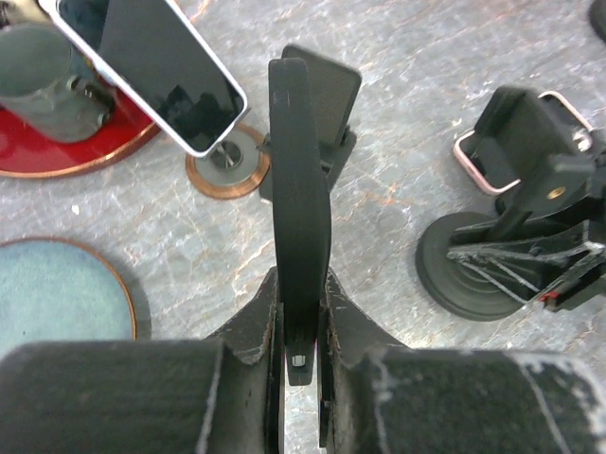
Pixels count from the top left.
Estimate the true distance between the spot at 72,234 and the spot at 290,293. Approximately 37.4 centimetres.
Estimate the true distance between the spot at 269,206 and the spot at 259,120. Approximately 10.9 centimetres.
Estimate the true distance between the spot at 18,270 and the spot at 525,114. Approximately 44.6 centimetres.
